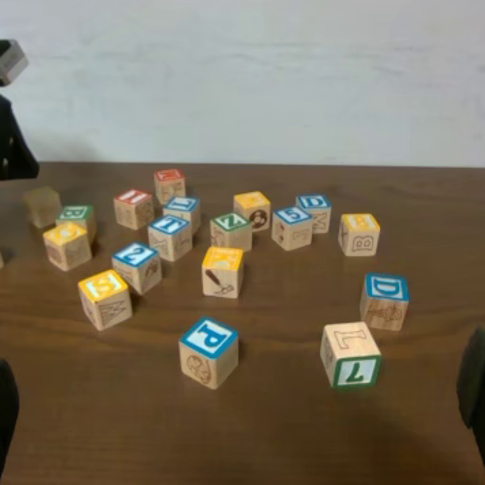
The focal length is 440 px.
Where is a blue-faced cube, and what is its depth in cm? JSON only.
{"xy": [209, 342], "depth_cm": 28.8}
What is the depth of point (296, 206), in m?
0.446
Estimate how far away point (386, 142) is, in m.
0.595
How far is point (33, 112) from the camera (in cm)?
58.9
